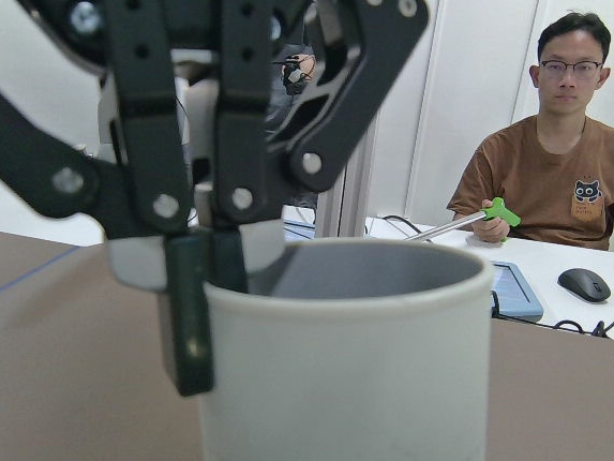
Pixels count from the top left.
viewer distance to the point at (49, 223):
1.12 meters
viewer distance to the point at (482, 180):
1.52 meters
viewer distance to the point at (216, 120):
0.12 meters
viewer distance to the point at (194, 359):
0.12 meters
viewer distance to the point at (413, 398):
0.12 meters
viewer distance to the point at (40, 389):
0.45 meters
